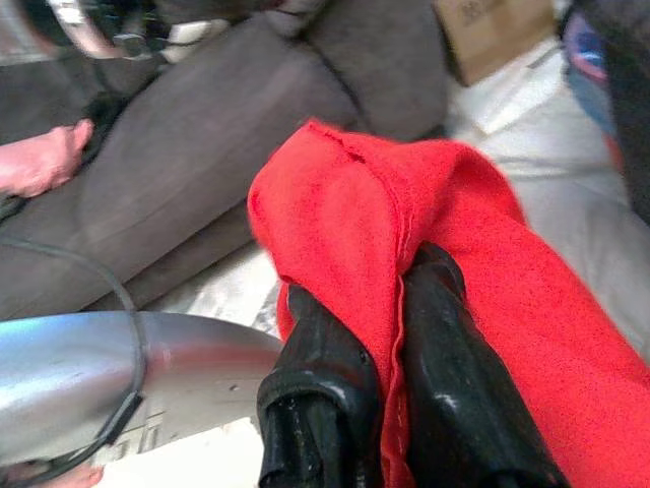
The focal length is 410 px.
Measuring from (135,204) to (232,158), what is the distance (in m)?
0.245

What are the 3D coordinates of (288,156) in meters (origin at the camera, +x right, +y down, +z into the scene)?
(-0.009, -0.022, 0.108)

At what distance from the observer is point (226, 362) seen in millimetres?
305

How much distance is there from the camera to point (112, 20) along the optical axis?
0.212m

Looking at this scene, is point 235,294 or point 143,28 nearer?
point 143,28

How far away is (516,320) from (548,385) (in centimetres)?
1.7

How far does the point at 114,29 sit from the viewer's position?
214mm

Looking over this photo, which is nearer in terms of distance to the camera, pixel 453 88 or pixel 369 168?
pixel 369 168

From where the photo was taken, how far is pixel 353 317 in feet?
0.211

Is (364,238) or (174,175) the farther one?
(174,175)

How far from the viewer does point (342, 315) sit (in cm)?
6.5

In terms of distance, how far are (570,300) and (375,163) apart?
0.064 metres

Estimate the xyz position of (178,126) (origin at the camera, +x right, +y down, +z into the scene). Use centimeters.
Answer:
(-31.3, -24.3, 87.8)

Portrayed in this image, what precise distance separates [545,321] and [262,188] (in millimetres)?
78

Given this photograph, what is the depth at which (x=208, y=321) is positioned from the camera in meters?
0.316

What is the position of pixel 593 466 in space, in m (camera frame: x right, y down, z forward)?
(0.049, 0.041, 0.074)

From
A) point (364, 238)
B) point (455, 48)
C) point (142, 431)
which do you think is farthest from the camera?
point (455, 48)

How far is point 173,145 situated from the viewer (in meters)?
0.877

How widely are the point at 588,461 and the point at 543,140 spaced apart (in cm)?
93.4

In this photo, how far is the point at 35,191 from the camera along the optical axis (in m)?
0.901

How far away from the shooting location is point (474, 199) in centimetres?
11.6

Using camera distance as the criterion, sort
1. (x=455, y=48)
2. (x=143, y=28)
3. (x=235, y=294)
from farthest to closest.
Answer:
(x=235, y=294) → (x=455, y=48) → (x=143, y=28)

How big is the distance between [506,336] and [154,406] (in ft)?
0.797
